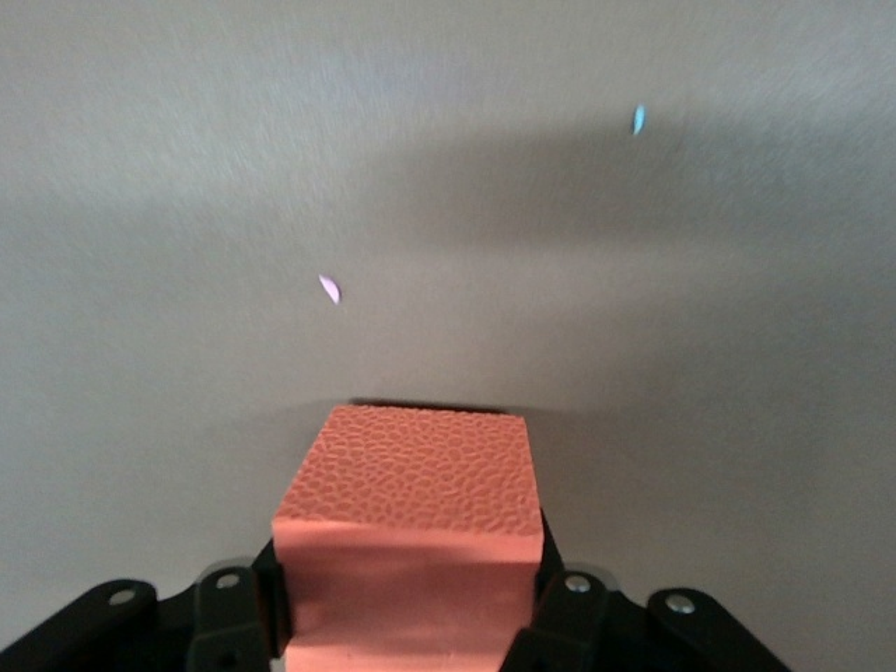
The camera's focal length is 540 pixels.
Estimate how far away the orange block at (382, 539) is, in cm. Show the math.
Physical span ≈ 6.1 cm
Edge pixels: (275, 539), (542, 539)
Apparent span = 542 - 275 = 267 px
Depth = focal length * physical span / apparent span = 540 * 6.1 / 267 = 12.3 cm
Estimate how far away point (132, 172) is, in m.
0.159
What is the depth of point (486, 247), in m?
0.161
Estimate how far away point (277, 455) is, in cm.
18.7
